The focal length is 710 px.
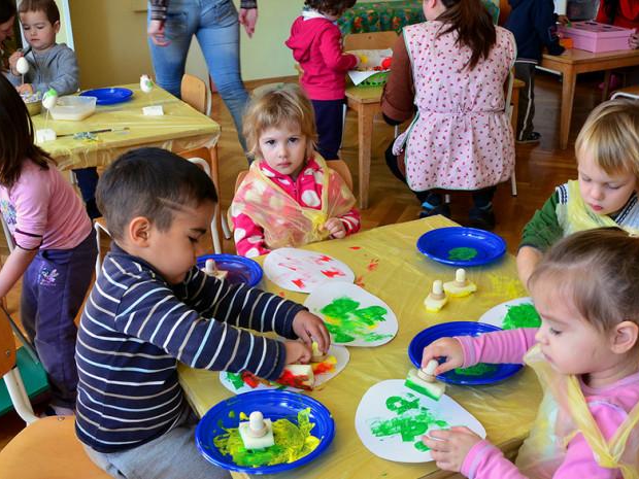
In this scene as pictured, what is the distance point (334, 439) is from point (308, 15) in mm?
3116

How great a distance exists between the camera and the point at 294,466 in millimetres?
1102

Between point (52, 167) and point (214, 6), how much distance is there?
1693mm

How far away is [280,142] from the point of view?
2216 millimetres

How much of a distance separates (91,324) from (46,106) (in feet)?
6.14

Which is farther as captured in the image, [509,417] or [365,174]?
[365,174]

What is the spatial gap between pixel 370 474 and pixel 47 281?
146 cm

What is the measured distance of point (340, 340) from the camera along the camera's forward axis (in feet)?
4.79

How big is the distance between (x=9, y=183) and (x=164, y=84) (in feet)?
6.18

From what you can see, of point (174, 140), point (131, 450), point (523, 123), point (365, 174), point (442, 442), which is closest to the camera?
point (442, 442)

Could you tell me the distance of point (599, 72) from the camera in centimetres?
684

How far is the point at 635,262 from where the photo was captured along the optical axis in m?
1.04

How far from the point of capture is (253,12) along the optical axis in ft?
12.4

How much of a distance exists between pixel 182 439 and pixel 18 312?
1.87 m

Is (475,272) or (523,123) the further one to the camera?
(523,123)

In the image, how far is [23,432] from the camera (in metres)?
1.61

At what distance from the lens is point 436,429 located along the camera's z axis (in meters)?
1.20

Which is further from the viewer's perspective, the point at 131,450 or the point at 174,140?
the point at 174,140

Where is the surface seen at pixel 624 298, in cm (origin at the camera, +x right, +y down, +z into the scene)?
(45, 9, 103)

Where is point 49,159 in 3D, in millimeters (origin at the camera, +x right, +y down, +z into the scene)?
(-831, -248, 2199)

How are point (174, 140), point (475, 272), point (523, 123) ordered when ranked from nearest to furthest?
point (475, 272) → point (174, 140) → point (523, 123)

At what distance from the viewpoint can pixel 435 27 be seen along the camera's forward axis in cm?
330

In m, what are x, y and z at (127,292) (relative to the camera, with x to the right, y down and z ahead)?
(-0.36, 0.10, 1.34)
